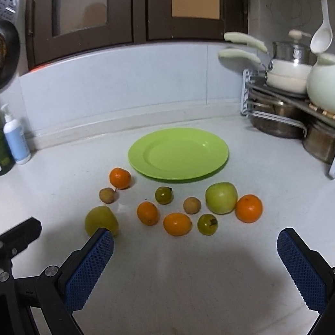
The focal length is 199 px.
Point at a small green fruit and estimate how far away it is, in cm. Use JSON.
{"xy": [207, 224], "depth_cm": 26.1}
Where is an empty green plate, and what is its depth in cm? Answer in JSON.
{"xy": [178, 154], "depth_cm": 44.6}
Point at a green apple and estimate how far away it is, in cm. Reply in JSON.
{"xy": [221, 198], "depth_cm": 28.2}
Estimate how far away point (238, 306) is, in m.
0.183
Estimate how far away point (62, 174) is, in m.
0.389
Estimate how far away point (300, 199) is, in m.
0.329
